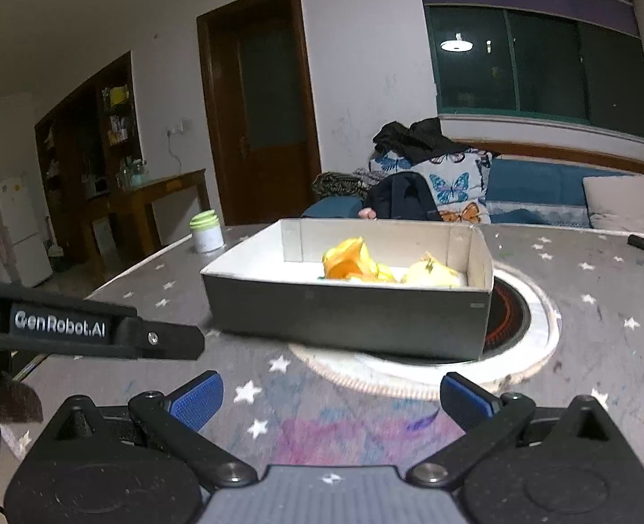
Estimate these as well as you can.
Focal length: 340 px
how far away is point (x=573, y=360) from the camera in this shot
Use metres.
0.234 m.
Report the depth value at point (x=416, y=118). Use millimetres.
1929 mm.
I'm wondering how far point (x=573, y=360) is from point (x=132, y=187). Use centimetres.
267.0 cm.
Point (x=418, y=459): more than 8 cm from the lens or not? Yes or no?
Yes.
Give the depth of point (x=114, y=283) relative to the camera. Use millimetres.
586 mm.
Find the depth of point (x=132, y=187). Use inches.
87.2 in.
